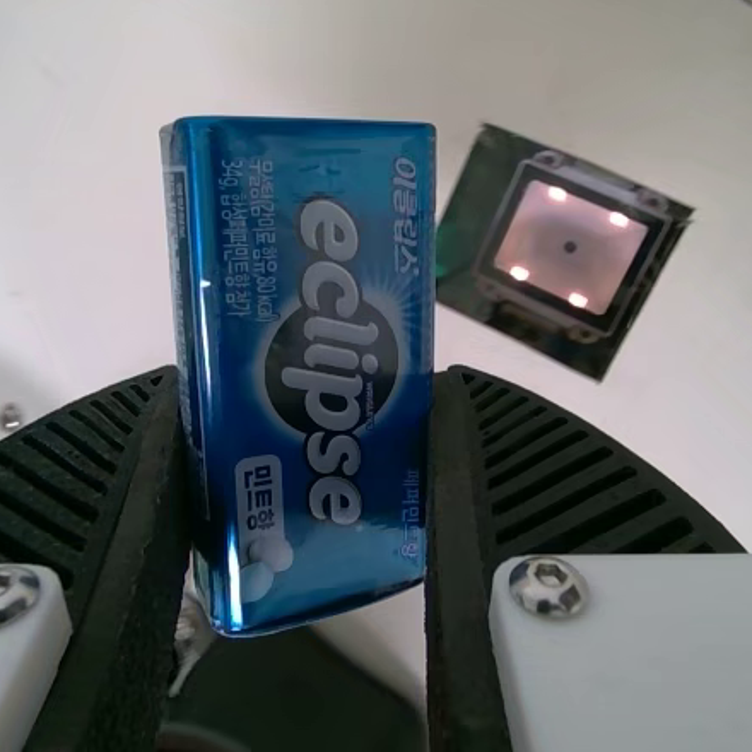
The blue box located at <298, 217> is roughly 3.7 centimeters across.
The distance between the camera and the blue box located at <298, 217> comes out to 9.1 centimeters.
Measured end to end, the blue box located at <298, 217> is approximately 7.2 centimeters.
